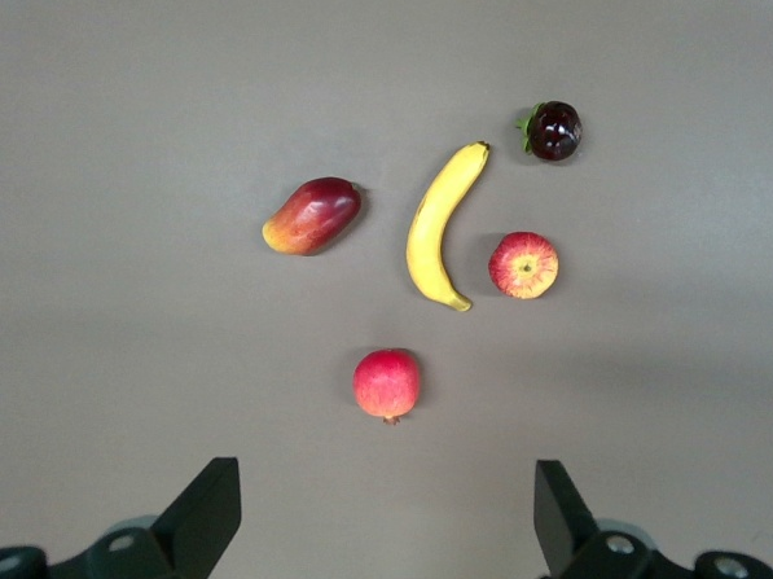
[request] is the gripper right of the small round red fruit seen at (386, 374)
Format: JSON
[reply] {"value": true}
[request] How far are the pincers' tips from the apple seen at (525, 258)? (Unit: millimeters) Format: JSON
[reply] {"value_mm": 395}
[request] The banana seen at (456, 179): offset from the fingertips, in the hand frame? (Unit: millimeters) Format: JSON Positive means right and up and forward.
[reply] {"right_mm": 51, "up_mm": 155, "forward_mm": 400}
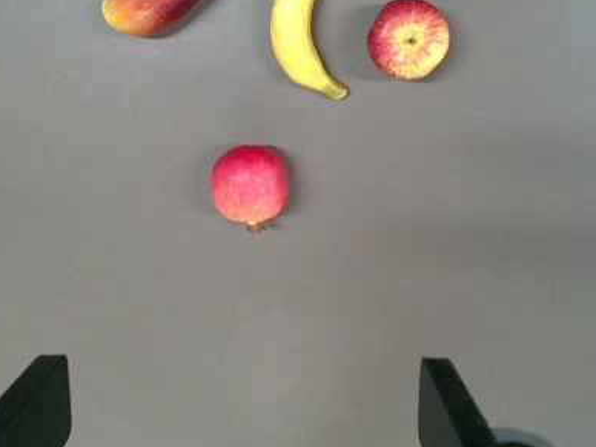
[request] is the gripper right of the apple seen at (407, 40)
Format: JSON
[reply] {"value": false}
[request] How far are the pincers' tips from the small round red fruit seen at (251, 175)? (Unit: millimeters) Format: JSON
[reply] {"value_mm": 409}
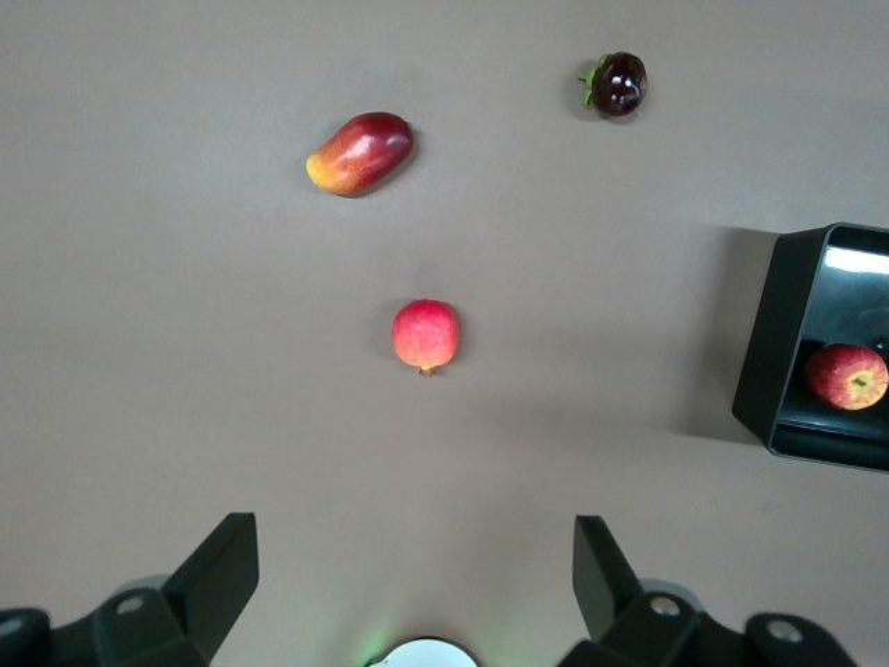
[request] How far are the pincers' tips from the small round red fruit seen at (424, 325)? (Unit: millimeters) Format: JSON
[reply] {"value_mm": 430}
